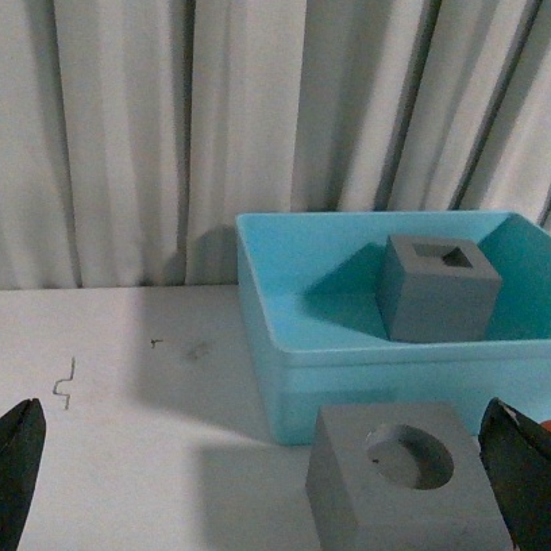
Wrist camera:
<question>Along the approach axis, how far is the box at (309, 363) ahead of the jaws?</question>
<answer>22.2 cm</answer>
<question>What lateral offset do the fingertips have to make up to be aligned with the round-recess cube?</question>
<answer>9.8 cm right</answer>
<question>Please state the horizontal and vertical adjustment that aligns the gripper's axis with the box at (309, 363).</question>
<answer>6.6 cm right / 16.2 cm down</answer>
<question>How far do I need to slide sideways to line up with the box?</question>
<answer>6.6 cm right</answer>
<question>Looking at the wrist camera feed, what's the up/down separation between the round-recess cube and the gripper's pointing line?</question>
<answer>17.6 cm down</answer>
